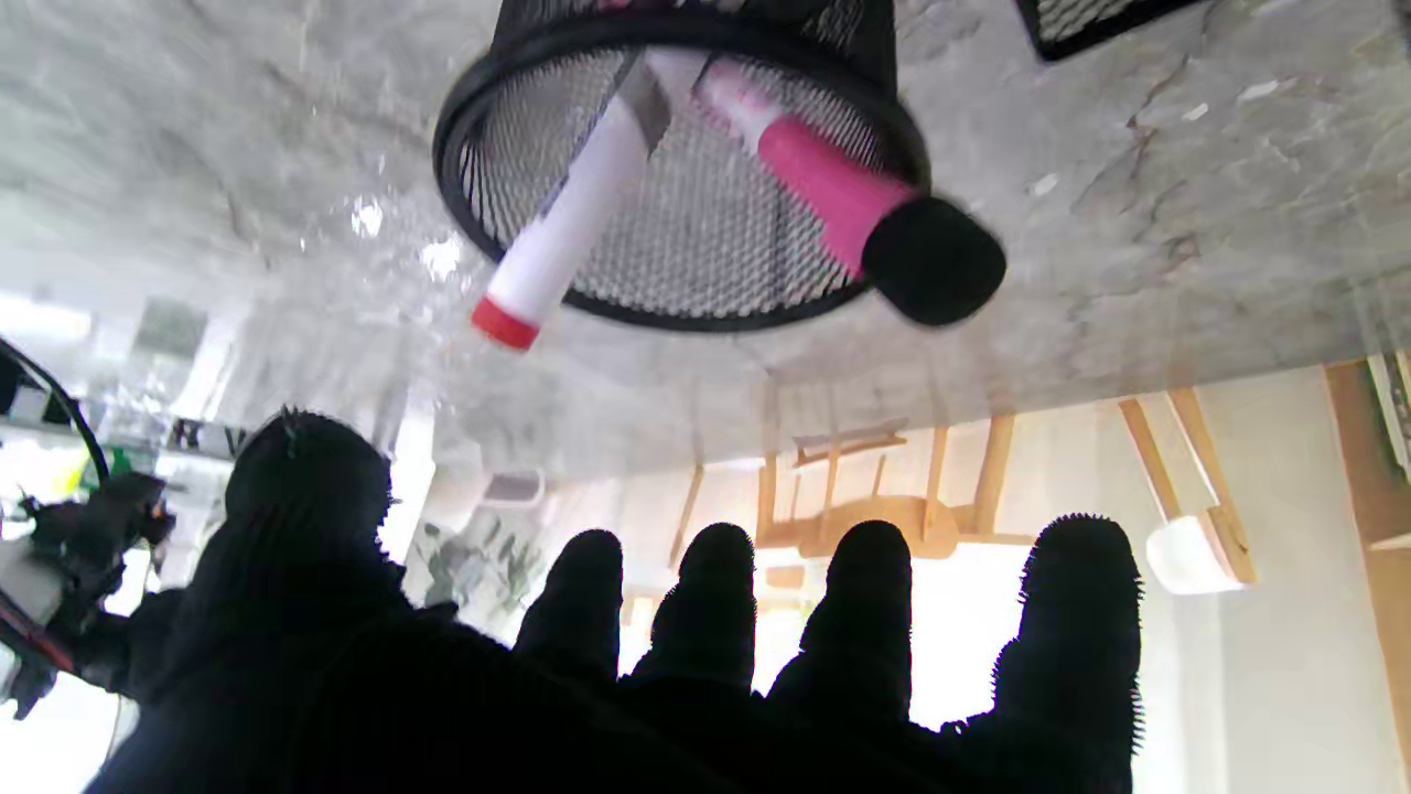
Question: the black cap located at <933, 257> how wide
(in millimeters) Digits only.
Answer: 18

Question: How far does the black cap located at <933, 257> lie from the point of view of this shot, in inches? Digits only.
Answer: 3

